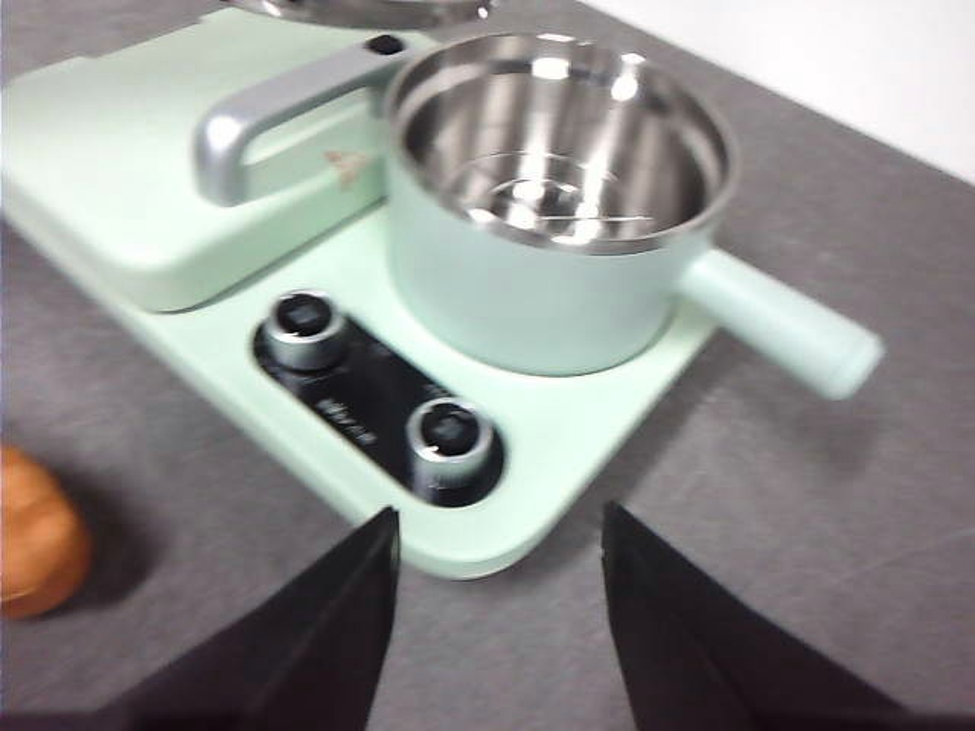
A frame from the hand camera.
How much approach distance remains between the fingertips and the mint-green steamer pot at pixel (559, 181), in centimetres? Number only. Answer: 27.8
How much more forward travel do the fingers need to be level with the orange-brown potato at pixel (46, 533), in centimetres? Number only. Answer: 11.8
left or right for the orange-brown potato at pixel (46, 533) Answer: left
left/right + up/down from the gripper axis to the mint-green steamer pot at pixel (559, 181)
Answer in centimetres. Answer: right 3.2, then up 2.9
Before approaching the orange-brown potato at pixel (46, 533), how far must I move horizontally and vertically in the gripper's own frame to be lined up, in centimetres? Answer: left 17.4, then down 8.4
